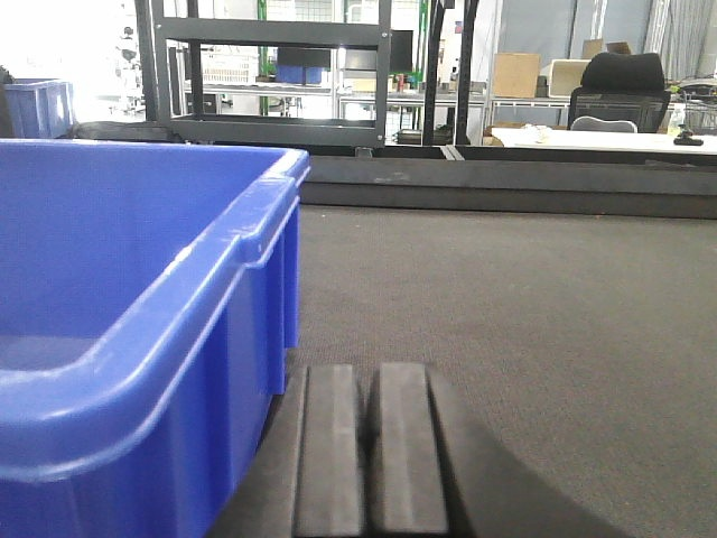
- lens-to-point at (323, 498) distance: 2.9 inches
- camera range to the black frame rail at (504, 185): 37.9 inches
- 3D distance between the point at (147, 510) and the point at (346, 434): 4.0 inches
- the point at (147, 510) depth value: 6.2 inches
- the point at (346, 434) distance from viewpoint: 3.4 inches
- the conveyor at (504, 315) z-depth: 22.4 inches
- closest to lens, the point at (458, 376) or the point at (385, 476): the point at (385, 476)
